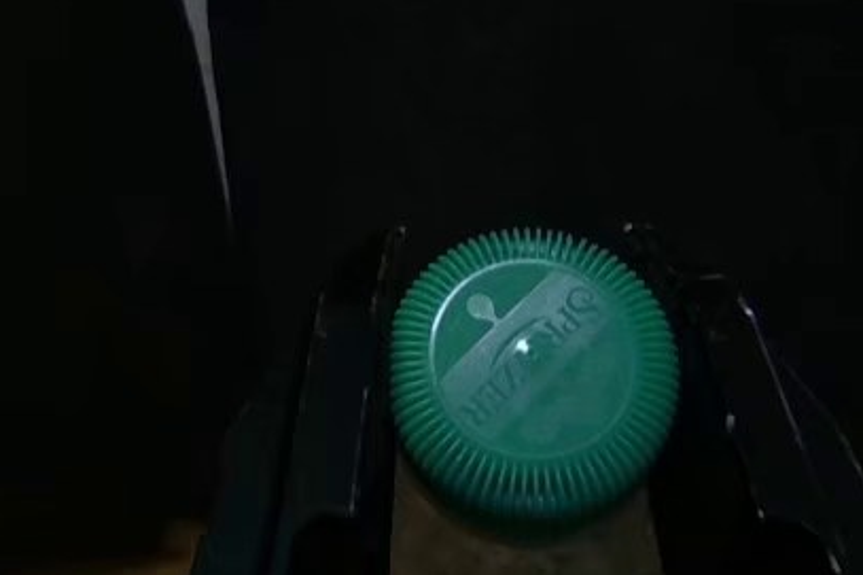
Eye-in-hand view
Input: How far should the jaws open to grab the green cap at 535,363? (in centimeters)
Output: Somewhere near 2.6 centimeters.
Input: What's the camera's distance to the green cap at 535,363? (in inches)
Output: 3.1 inches or so.
